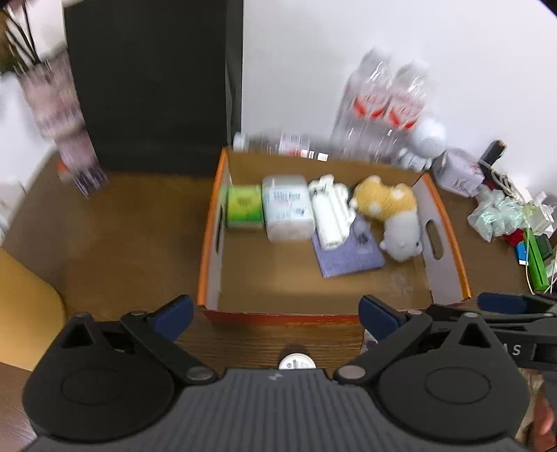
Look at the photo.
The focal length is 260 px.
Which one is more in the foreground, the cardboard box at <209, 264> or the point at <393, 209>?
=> Should be the cardboard box.
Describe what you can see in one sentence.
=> Two black gripper fingers reach over a dark brown table toward an open box holding a few small items along its far side, with clear bottles and other clutter around it.
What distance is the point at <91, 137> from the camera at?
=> Depth: 33.0 cm.
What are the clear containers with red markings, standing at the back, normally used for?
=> Holding liquid
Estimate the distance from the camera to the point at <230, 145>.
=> About 36.0 cm from the camera.
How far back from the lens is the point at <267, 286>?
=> Somewhere near 32.0 cm.
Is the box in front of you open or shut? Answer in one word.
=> Open
